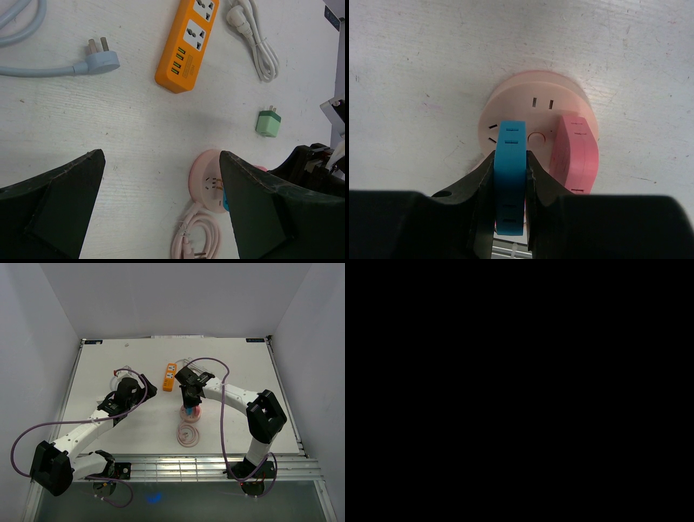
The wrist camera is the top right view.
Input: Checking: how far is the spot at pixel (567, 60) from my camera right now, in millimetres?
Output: 170 mm.
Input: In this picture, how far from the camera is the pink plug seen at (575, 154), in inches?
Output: 4.6 in.
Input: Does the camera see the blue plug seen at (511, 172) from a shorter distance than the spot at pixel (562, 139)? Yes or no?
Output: Yes.
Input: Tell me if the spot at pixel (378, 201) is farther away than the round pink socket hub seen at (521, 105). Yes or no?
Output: No.
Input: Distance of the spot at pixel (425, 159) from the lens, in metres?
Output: 0.237 m.
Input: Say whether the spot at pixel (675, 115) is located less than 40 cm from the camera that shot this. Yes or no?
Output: Yes.
